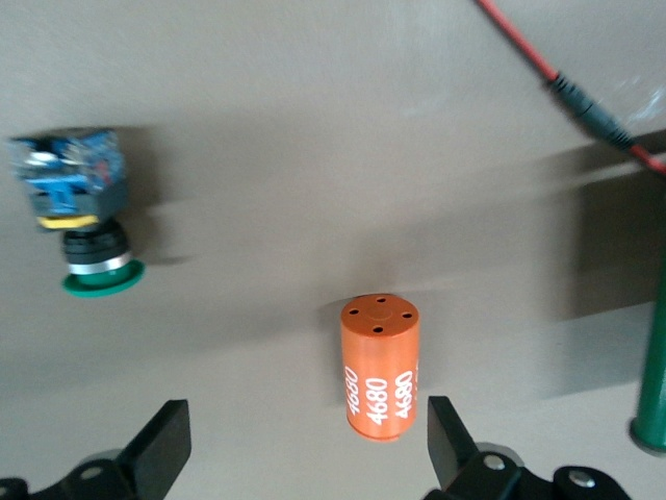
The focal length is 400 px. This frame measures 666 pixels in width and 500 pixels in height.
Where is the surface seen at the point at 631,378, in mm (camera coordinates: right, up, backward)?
(220, -93, -299)

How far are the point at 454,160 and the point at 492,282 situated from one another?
0.279 feet

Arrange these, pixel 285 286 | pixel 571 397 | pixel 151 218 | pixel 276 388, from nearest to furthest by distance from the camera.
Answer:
1. pixel 151 218
2. pixel 285 286
3. pixel 276 388
4. pixel 571 397

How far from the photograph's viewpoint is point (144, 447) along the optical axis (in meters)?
0.116

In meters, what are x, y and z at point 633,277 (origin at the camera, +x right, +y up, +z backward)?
(0.192, -0.015, -0.258)

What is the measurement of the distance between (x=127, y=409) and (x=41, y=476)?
94 mm

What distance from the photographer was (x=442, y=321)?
0.870 ft

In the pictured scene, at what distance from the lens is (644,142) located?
22.0 cm

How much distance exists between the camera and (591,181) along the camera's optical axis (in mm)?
228

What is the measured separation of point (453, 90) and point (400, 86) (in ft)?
0.089

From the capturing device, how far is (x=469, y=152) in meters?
0.216

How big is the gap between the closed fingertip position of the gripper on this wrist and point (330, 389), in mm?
123

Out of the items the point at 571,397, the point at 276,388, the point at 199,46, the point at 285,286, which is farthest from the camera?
the point at 571,397

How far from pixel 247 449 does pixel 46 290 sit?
0.576 feet

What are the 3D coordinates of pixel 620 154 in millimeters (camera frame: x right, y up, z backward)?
(158, 56, -222)

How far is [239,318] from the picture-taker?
0.823 feet

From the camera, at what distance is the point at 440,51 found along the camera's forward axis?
0.194 m

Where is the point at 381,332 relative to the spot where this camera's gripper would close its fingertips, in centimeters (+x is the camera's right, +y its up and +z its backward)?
(3.5, 2.0, -5.6)

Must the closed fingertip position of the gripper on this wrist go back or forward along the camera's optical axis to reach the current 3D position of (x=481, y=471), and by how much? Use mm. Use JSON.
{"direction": "back", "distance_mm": 63}

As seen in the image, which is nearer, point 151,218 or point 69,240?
point 69,240

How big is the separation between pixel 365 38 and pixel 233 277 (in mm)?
146

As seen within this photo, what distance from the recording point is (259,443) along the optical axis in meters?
0.299

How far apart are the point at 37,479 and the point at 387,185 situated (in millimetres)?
329

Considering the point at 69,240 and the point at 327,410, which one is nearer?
the point at 69,240

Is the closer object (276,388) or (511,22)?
(511,22)

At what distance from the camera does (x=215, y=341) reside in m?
0.257

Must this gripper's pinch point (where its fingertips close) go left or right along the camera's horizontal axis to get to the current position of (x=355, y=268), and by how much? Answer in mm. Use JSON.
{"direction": "right", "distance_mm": 22}
